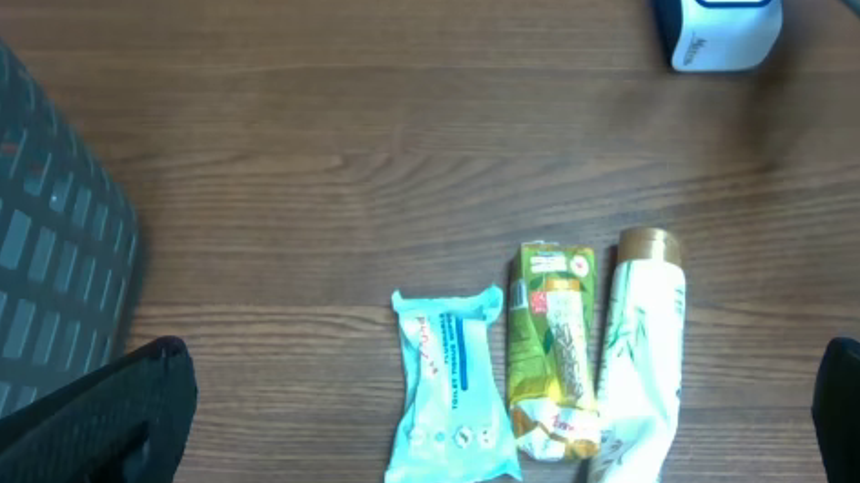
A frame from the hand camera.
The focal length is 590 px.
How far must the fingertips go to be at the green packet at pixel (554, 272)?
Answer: 30.8 centimeters.
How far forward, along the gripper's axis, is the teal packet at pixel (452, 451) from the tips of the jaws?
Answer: 17.9 centimeters.
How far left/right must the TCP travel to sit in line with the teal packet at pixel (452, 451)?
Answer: Left by 2.6 centimeters.
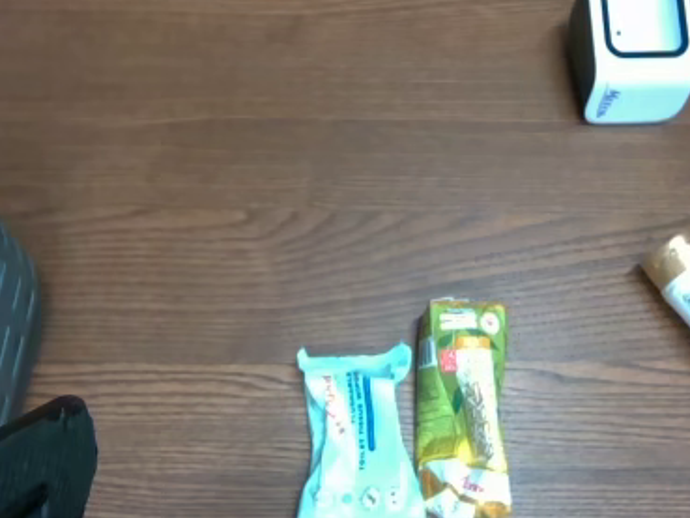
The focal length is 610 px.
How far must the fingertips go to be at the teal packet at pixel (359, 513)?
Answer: 30.8 centimeters.
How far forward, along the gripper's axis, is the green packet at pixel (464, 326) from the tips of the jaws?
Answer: 25.7 centimeters.
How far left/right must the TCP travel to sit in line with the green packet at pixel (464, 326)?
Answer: Right by 4.0 centimeters.
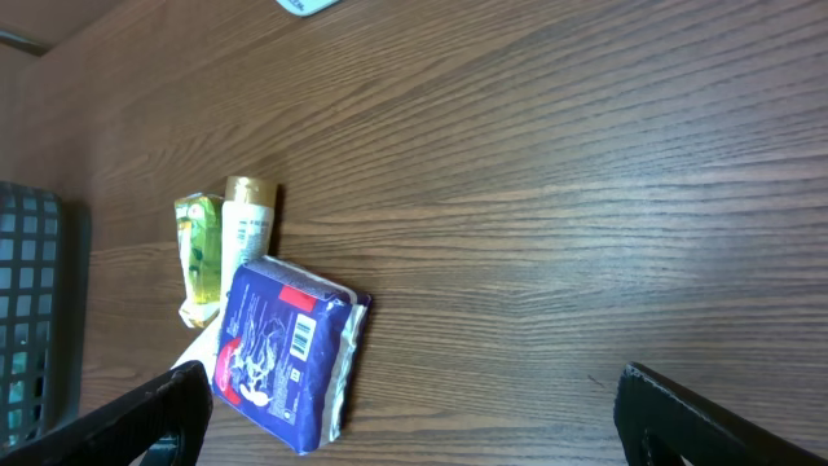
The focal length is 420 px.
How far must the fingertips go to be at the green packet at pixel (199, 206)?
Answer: 39.6 centimeters.
